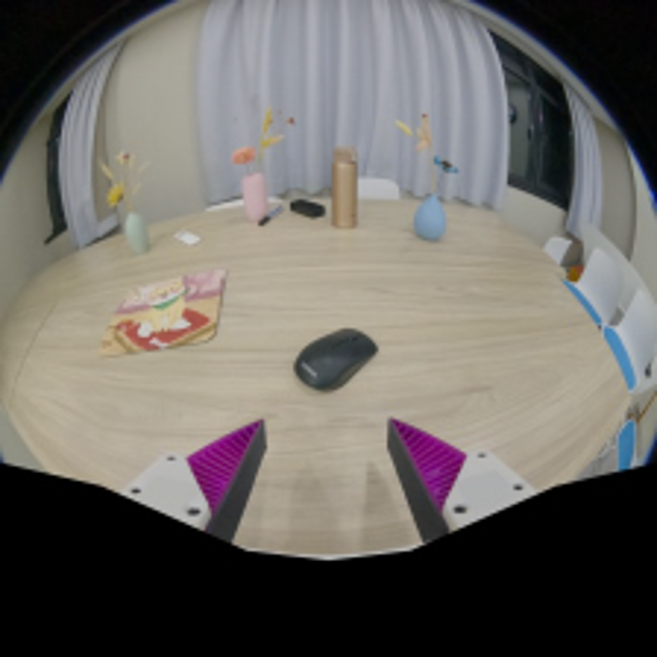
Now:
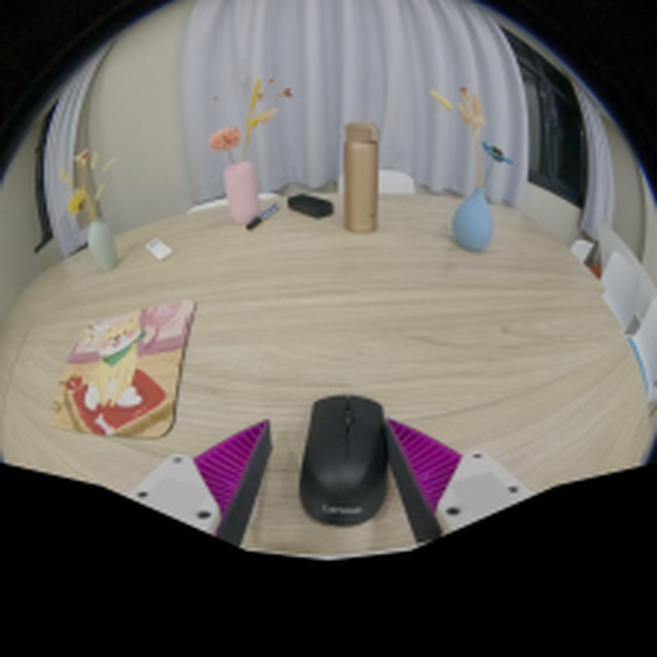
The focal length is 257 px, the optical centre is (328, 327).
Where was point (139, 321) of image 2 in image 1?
[182, 282]
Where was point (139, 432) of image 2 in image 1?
[189, 341]
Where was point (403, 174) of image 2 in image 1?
[389, 181]
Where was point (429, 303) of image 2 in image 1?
[385, 271]
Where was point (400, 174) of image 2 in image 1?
[386, 181]
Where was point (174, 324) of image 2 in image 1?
[212, 282]
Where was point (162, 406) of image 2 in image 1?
[208, 325]
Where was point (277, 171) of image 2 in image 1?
[279, 178]
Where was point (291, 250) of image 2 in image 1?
[293, 240]
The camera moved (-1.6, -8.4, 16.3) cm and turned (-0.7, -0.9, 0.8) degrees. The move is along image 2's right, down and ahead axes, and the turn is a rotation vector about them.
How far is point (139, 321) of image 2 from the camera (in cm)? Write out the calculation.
Same point in image 1: (182, 282)
Lens distortion: too large to triangulate
Estimated depth ≈ 29.8 cm
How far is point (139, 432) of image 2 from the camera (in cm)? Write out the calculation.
Same point in image 1: (189, 341)
Lens distortion: too large to triangulate
Estimated depth ≈ 18.2 cm
